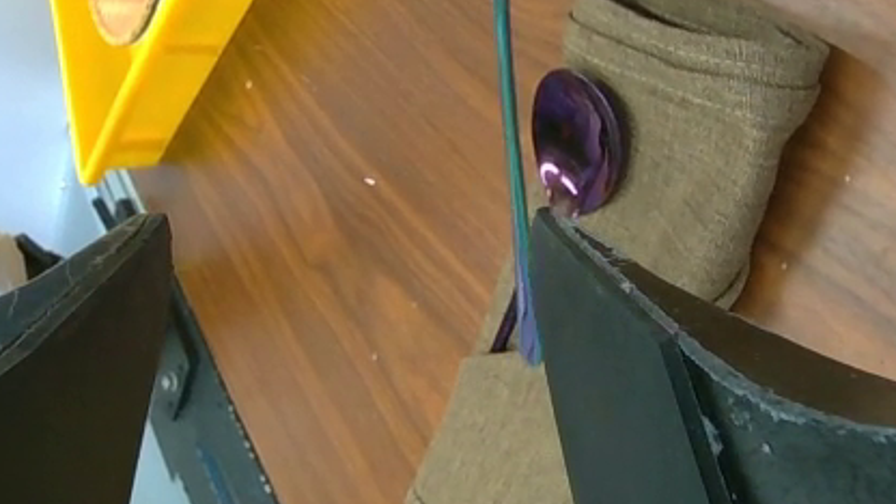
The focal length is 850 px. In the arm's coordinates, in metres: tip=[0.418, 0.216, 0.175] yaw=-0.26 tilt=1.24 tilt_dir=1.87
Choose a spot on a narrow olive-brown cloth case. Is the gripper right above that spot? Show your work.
Narrow olive-brown cloth case: at (705, 70)
Going straight down, the gripper lands at: (830, 208)
Gap right in the image ≈ -0.015 m
Gap up in the image ≈ 0.038 m
Image right, in the arm's axes = (cos(yaw), sin(yaw)) = (cos(-0.26), sin(-0.26)) = (0.966, -0.257)
Image up, in the arm's axes = (-sin(yaw), cos(yaw)) = (0.257, 0.966)
Move = gap right · image right + gap up · image up = -0.015 · (0.966, -0.257) + 0.038 · (0.257, 0.966) = (-0.005, 0.041) m
Goal = tip + move = (0.418, 0.216) + (-0.005, 0.041) = (0.413, 0.257) m
Distance to move = √((-0.005)² + 0.041²) = 0.041 m
Lined up (within 0.02 m)? 0.041 ≥ 0.02, so no
